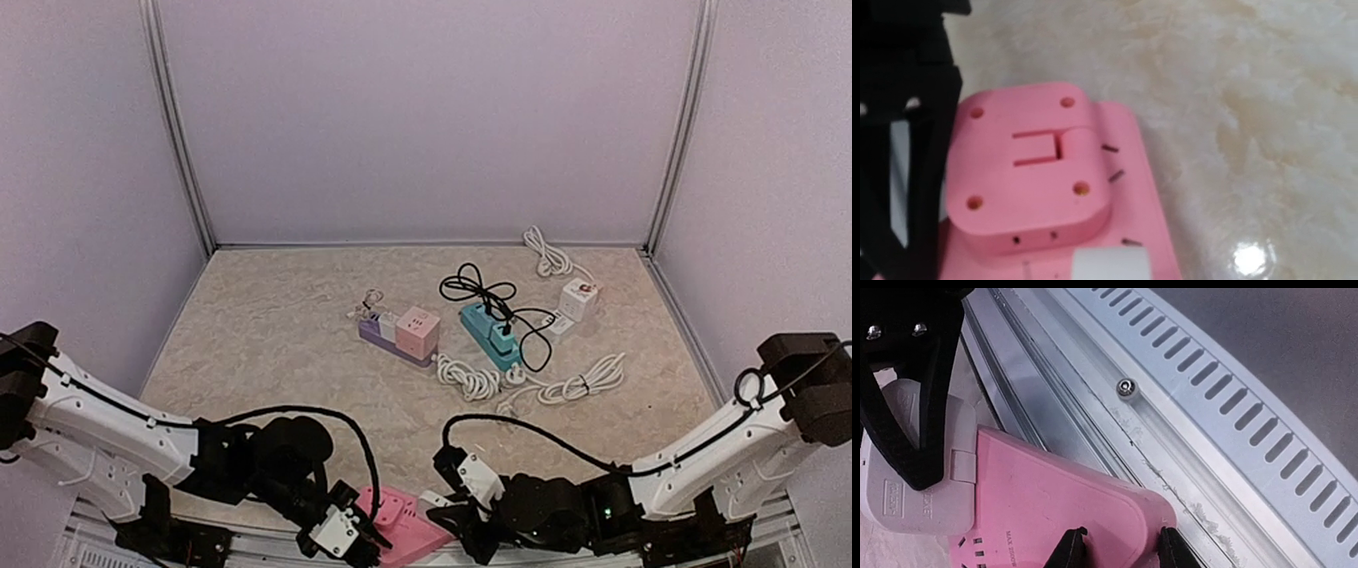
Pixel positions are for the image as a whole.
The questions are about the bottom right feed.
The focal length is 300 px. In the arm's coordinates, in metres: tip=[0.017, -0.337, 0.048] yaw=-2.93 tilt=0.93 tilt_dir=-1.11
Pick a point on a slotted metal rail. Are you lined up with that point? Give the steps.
Slotted metal rail: at (1201, 399)
Where the gripper would land if lowered straight down: (1119, 540)
Gap right in the image ≈ 0.030 m
Gap up in the image ≈ 0.065 m
Image right, in the arm's axes = (cos(yaw), sin(yaw)) = (cos(-2.93), sin(-2.93)) = (-0.978, -0.210)
Image up, in the arm's axes = (-sin(yaw), cos(yaw)) = (0.210, -0.978)
Move = gap right × image right + gap up × image up = 0.030 × (-0.978, -0.210) + 0.065 × (0.210, -0.978) = (-0.016, -0.070) m
Goal = tip + move = (0.017, -0.337) + (-0.016, -0.070) = (0.001, -0.407) m
Length of the move = √((-0.016)² + (-0.070)²) = 0.072 m
Lined up (within 0.02 m)? 0.072 ≥ 0.02, so no
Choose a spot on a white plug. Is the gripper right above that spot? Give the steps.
White plug: at (905, 506)
Where the gripper would land if lowered straight down: (1119, 540)
Gap right in the image ≈ -0.084 m
Gap up in the image ≈ 0.006 m
Image right, in the arm's axes = (cos(yaw), sin(yaw)) = (cos(-2.93), sin(-2.93)) = (-0.978, -0.210)
Image up, in the arm's axes = (-sin(yaw), cos(yaw)) = (0.210, -0.978)
Move = gap right × image right + gap up × image up = -0.084 × (-0.978, -0.210) + 0.006 × (0.210, -0.978) = (0.083, 0.012) m
Goal = tip + move = (0.017, -0.337) + (0.083, 0.012) = (0.100, -0.325) m
Length of the move = √(0.083² + 0.012²) = 0.084 m
Lined up (within 0.02 m)? 0.084 ≥ 0.02, so no
